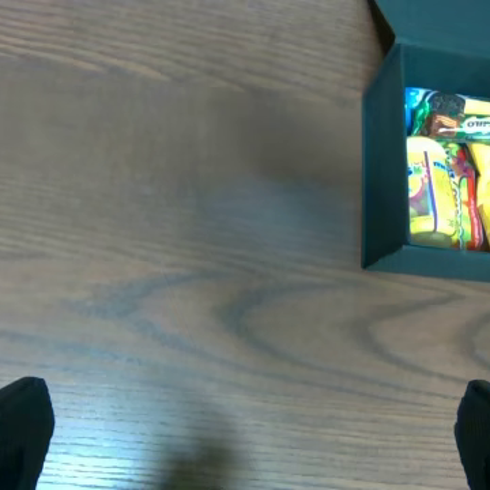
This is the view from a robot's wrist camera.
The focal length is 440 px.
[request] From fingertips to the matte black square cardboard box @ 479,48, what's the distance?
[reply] 41 centimetres
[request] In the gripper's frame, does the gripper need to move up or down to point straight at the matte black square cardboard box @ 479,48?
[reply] up
